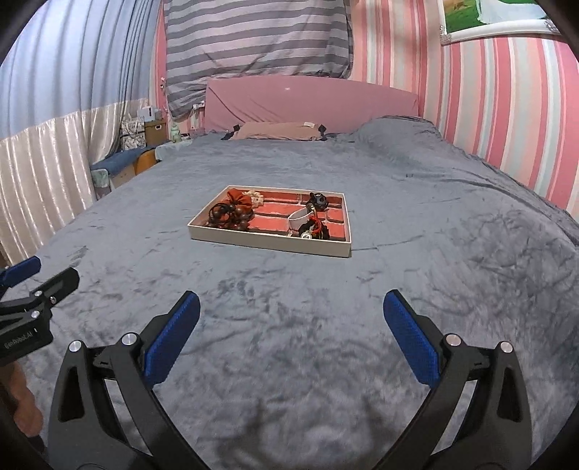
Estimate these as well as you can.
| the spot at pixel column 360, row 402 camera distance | 18.4 cm |
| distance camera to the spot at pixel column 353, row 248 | 43.4 cm |
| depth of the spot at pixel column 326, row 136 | 170.8 cm |
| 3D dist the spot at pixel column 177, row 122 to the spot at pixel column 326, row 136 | 150.9 cm |
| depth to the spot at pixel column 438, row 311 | 28.0 cm |
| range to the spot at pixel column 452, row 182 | 59.1 cm |
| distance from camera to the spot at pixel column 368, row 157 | 114.1 cm |
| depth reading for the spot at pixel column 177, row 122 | 190.1 cm |
